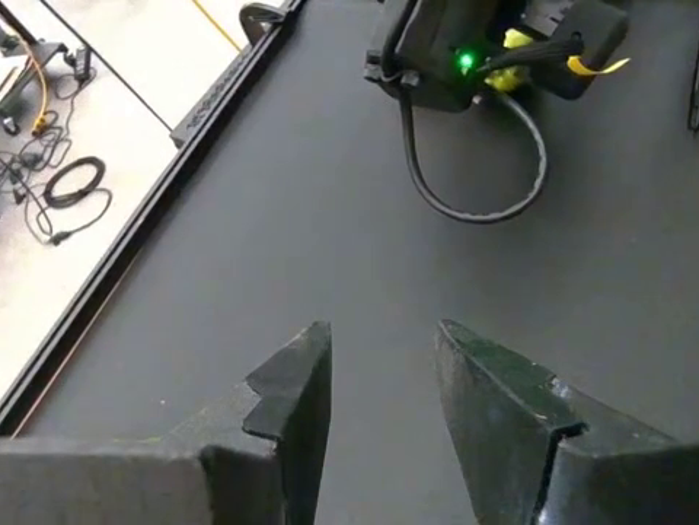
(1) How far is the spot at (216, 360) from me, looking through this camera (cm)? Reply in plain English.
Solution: From where the picture was taken, the spot at (216, 360) is about 40.6 cm away.
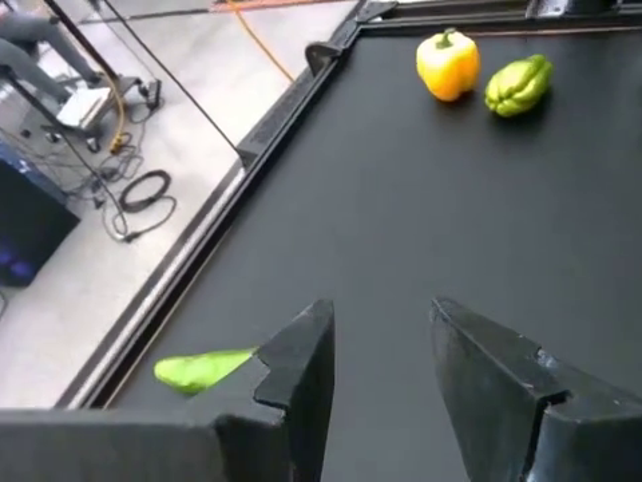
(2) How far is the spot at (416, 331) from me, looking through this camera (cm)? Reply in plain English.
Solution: From where the picture was taken, the spot at (416, 331) is about 42.9 cm away.
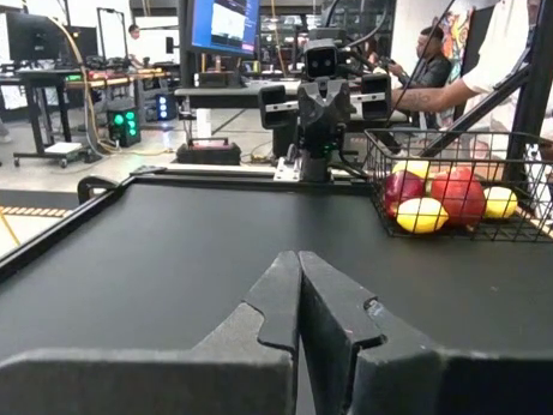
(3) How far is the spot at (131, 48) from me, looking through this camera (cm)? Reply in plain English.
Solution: From where the picture was taken, the spot at (131, 48) is about 517.4 cm away.
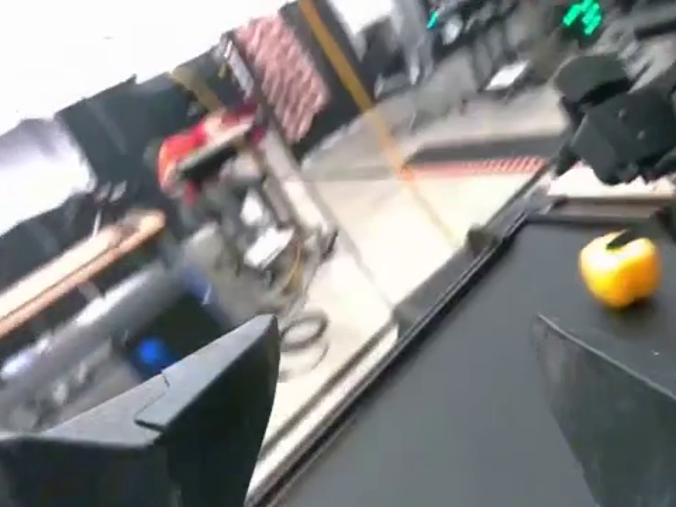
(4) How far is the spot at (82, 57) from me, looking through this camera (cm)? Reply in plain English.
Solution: From where the picture was taken, the spot at (82, 57) is about 288.4 cm away.
